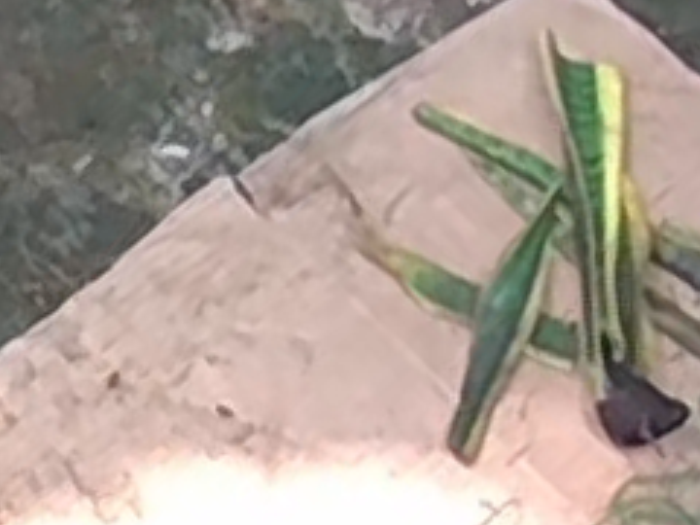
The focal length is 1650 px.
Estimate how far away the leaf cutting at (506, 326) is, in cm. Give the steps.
Edge pixels: (541, 201), (475, 459)
Real size ~ 12.7 cm
Size in pixels = sqrt((541 - 475)**2 + (459 - 201)**2) = 266 px
Depth = focal length * real size / size in pixels = 1650 * 12.7 / 266 = 78.8 cm
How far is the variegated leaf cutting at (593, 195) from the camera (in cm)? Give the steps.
Edge pixels: (555, 39), (600, 398)
Real size ~ 17.9 cm
Size in pixels = sqrt((600 - 555)**2 + (398 - 39)**2) = 362 px
Depth = focal length * real size / size in pixels = 1650 * 17.9 / 362 = 81.6 cm
